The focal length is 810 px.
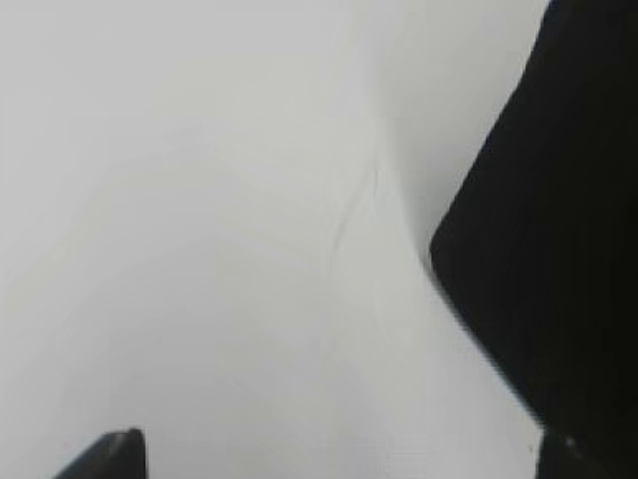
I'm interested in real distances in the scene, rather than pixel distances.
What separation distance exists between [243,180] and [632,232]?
0.185m

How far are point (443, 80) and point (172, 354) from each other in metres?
0.177

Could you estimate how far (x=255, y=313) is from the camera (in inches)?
13.20

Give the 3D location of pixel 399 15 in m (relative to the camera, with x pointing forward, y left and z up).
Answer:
(0.400, -0.039, 0.108)

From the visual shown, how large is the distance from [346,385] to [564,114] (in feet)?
0.470

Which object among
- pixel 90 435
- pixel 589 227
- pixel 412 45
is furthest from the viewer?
pixel 412 45

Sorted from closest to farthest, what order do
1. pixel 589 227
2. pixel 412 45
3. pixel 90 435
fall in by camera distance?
pixel 589 227 < pixel 90 435 < pixel 412 45

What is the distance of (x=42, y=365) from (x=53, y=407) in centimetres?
1.9

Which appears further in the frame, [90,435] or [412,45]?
[412,45]

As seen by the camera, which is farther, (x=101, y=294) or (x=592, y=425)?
(x=101, y=294)

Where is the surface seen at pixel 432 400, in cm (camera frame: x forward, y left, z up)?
(31.5, -4.4, -6.3)

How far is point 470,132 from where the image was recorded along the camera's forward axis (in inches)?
14.51

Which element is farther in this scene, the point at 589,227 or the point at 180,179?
the point at 180,179

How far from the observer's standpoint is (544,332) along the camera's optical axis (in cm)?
28.4

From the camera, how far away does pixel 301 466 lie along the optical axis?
1.005ft

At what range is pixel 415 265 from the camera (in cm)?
34.1

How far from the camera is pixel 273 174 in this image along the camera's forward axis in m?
0.365

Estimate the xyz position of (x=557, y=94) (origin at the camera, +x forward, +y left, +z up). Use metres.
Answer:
(0.223, -0.065, 0.039)

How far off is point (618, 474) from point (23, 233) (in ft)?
0.855

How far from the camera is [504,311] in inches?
11.80

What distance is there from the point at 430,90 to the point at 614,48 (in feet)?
0.607

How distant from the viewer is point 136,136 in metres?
0.378

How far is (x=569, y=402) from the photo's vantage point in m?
0.289
